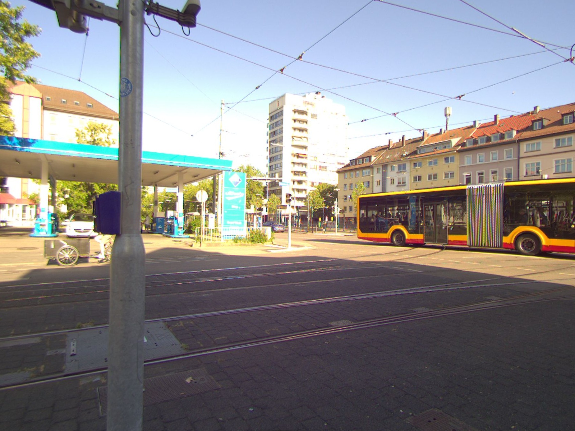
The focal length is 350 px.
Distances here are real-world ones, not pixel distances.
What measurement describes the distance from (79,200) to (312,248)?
38.3 meters

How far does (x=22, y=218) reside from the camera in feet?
133

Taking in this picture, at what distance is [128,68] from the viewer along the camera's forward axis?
1528 mm

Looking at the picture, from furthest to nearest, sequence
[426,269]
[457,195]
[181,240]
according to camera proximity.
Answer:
1. [181,240]
2. [457,195]
3. [426,269]

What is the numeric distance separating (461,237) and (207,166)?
1634cm

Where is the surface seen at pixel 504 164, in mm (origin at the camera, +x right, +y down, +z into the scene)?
(34611, -7860, 57084)

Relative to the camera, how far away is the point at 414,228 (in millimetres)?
20593

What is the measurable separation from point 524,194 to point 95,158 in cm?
2338

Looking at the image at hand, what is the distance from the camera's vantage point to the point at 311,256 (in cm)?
1328

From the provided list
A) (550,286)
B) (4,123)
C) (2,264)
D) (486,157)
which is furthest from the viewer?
(486,157)

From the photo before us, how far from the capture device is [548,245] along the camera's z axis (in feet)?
49.9

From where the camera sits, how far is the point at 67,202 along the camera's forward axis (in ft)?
158

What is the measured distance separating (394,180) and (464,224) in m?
60.2

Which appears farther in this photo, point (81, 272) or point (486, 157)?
point (486, 157)

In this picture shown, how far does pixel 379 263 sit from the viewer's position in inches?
436

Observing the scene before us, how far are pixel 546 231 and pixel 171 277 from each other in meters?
15.6

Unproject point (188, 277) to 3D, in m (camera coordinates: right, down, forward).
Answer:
(-2.28, 1.36, 8.07)

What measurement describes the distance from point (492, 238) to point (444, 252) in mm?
3190

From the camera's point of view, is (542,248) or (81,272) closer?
(81,272)

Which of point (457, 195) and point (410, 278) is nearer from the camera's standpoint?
point (410, 278)

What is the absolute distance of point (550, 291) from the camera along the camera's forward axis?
281 inches

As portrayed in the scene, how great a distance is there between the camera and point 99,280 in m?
7.42

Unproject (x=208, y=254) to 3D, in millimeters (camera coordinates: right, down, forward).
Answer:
(-3210, 1525, 14396)
